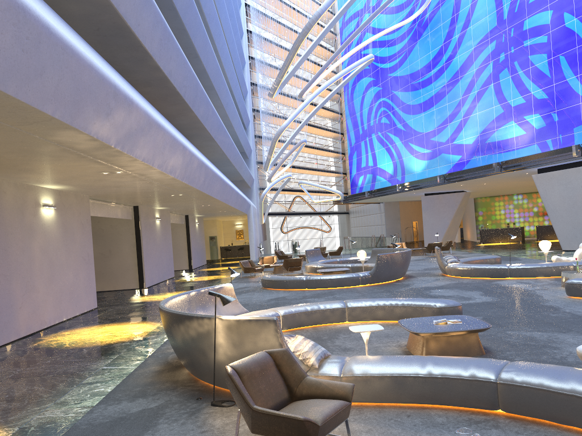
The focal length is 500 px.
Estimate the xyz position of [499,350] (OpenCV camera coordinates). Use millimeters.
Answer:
(2947, 1634, 7127)

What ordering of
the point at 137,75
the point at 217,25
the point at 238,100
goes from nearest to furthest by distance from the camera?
the point at 137,75 < the point at 217,25 < the point at 238,100

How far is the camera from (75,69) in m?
6.06

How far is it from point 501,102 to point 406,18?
476 inches

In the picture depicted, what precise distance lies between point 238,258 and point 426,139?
1857 centimetres

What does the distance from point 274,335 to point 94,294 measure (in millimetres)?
11473

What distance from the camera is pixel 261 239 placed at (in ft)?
156

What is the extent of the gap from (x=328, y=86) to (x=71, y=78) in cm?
2529

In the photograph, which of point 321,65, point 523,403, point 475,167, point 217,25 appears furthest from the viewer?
point 321,65

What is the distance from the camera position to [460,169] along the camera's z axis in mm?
31330

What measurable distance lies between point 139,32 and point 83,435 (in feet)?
25.9

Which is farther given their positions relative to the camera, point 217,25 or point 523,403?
point 217,25

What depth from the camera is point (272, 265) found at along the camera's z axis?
2372 cm

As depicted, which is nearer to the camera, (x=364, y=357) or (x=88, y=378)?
(x=364, y=357)

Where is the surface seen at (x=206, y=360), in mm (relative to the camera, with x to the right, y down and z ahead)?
(-1010, 1504, 6027)

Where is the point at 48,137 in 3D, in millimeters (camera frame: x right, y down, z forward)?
(-3409, -1370, 7067)

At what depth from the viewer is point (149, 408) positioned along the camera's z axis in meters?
5.71

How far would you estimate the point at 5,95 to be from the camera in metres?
5.04

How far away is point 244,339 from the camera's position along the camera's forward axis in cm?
554

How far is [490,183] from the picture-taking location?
106 feet

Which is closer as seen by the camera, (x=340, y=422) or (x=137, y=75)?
(x=340, y=422)

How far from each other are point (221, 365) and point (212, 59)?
17.0 meters

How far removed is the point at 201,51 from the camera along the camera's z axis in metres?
18.5
